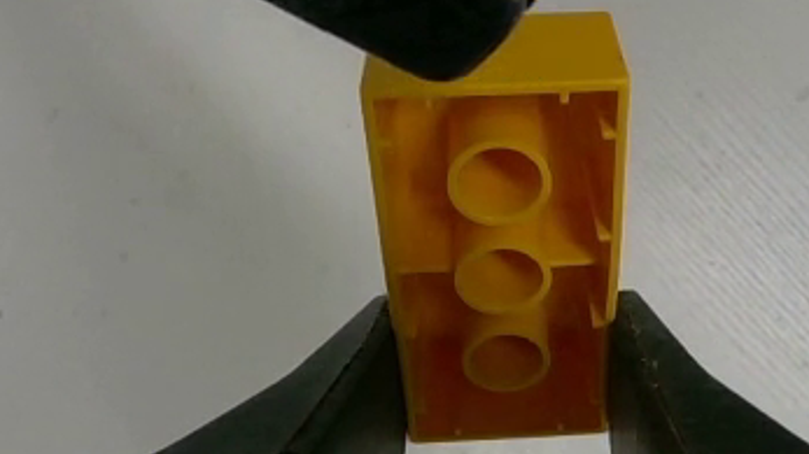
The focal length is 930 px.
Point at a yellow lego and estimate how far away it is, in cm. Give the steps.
Position in the image: (500, 164)
Edges: (382, 234), (621, 219)
Span in pixels = √((621 - 382)² + (234 - 219)²) = 239 px
True span ≈ 3.1 cm
Distance = focal length × true span / span in pixels = 930 × 3.1 / 239 = 12.1 cm
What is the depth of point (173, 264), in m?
0.327
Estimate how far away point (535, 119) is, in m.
0.113
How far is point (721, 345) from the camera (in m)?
0.329
